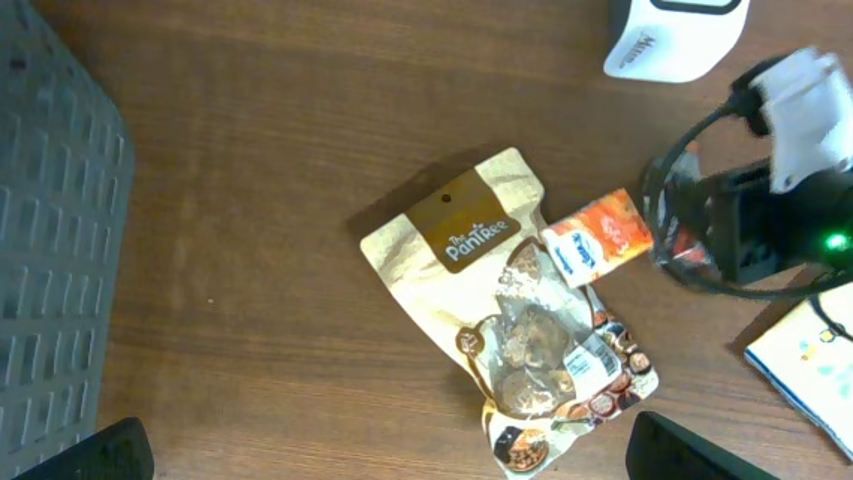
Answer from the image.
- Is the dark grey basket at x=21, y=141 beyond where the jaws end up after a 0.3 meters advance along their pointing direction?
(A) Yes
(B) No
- B
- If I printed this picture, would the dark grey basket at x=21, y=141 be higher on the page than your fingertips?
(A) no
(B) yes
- B
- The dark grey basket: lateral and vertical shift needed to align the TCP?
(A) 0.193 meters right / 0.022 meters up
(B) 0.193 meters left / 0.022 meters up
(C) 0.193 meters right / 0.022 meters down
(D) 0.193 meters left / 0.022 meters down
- B
